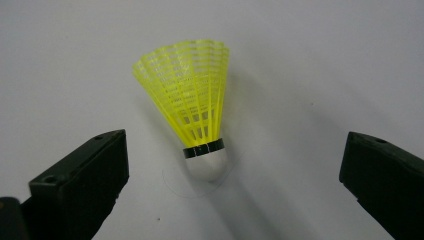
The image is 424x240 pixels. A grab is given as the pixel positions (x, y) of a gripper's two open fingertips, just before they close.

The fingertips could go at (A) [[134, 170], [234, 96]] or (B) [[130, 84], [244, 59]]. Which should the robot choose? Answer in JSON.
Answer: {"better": "B", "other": "slips"}

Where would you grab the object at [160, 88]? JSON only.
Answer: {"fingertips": [[145, 122], [245, 52]]}

